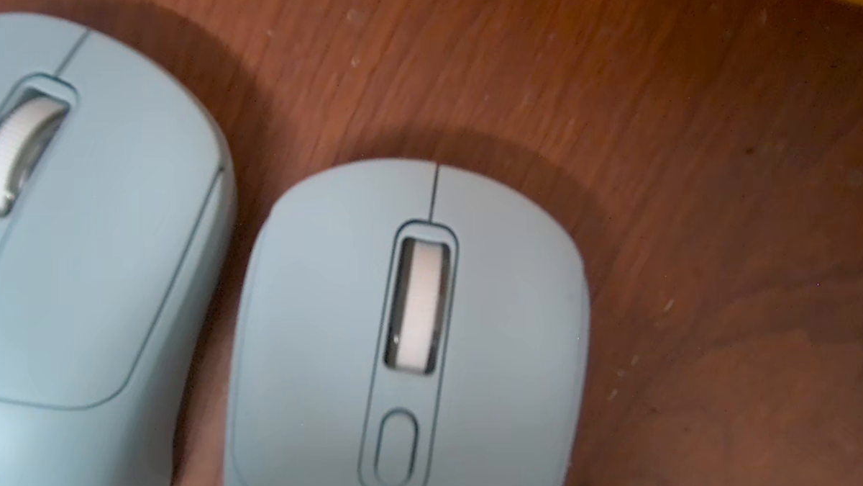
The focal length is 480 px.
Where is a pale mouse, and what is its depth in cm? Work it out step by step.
Pixel: (412, 345)
Edges: (228, 424), (570, 452)
Apparent size = √((570 - 228)² + (452 - 424)²) = 343 px
Physical size ≈ 5.5 cm
Depth = focal length × physical size / apparent size = 480 × 5.5 / 343 = 7.7 cm
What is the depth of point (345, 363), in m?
0.074
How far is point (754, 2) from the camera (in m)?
0.088
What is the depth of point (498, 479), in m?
0.074
